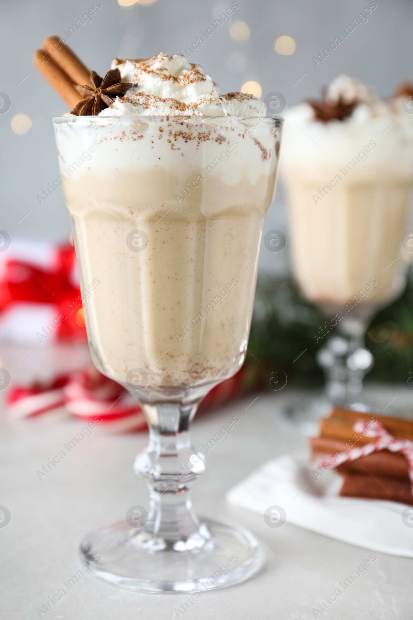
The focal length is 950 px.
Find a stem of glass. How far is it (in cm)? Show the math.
Pixel: (171, 477)
Opposite edges: (166, 403), (176, 549)
Size in pixels = sqrt((176 - 166)^2 + (549 - 403)^2) = 146 px
Actual size: about 5.2 cm
Depth = focal length * actual size / size in pixels = 950 * 5.2 / 146 = 33.8 cm
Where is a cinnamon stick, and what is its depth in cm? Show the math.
Pixel: (56, 78)
Opposite edges: (35, 51), (77, 103)
Size in pixels = sqrt((77 - 35)^2 + (103 - 51)^2) = 67 px
Actual size: about 2.4 cm
Depth = focal length * actual size / size in pixels = 950 * 2.4 / 67 = 34.0 cm
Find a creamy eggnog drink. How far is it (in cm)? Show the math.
Pixel: (168, 289)
Opposite edges: (163, 54), (172, 588)
Size in pixels = sqrt((172 - 163)^2 + (588 - 54)^2) = 534 px
Actual size: about 17.7 cm
Depth = focal length * actual size / size in pixels = 950 * 17.7 / 534 = 31.5 cm
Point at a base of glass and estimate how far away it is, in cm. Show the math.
Pixel: (171, 562)
Opposite edges: (81, 558), (263, 558)
Size in pixels = 263 - 81 = 182 px
Actual size: about 6.4 cm
Depth = focal length * actual size / size in pixels = 950 * 6.4 / 182 = 33.4 cm
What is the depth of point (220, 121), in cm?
29.9
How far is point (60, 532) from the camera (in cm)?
35.2
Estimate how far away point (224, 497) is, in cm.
38.3
